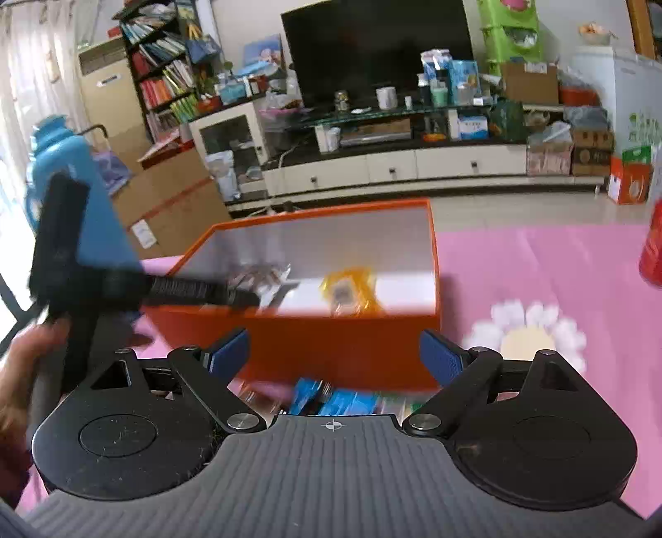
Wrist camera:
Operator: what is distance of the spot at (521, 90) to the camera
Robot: That's 1166 millimetres.
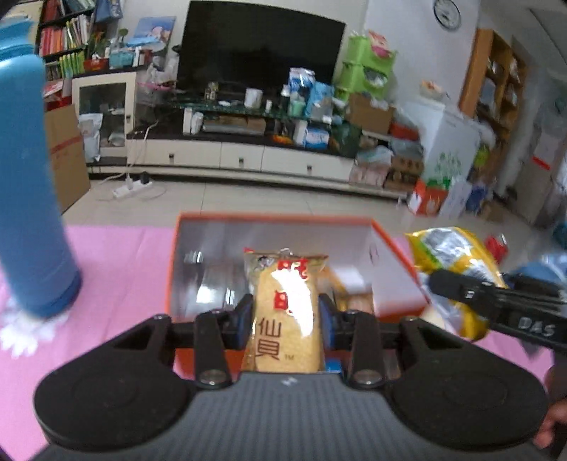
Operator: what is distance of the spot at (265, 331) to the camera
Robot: That's 128 millimetres.
